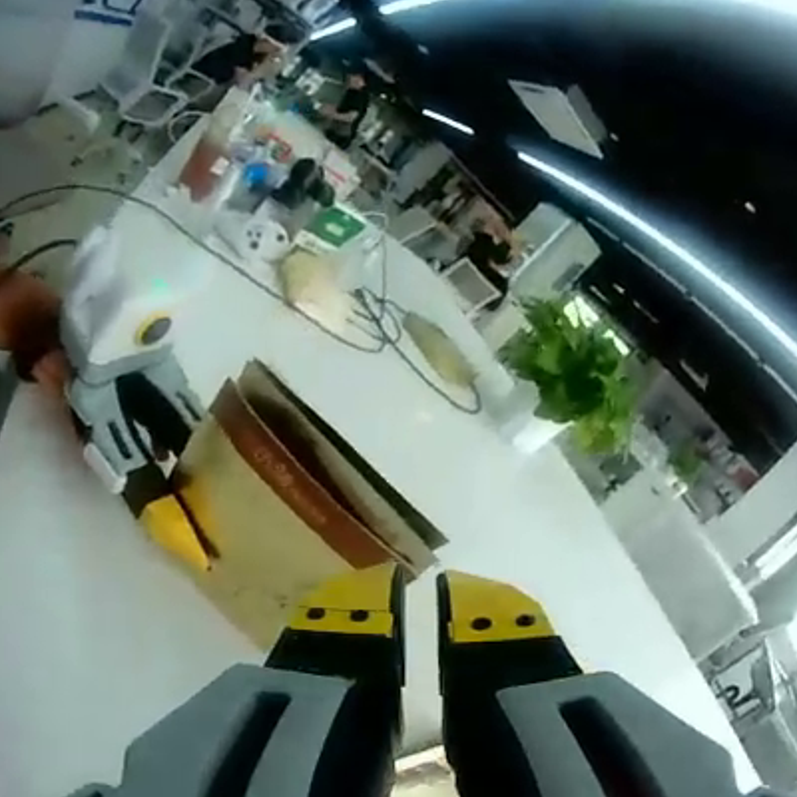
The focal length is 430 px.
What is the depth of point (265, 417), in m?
0.175
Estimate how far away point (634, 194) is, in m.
3.850
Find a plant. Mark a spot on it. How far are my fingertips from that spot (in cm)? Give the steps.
Where the fingertips would meet: pixel (471, 540), depth ≈ 12.8 cm
Plant: pixel (574, 365), depth ≈ 79.0 cm
Forward = object depth - fingertip depth = 79.0 - 12.8 = 66.2 cm
Right of the fingertips ≈ 25.6 cm
Down from the fingertips ≈ -5.8 cm
Total distance = sqrt(forward^2 + right^2 + down^2) = sqrt(66.2^2 + 25.6^2 + (-5.8)^2) = 71.2 cm
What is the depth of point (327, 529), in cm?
17.8
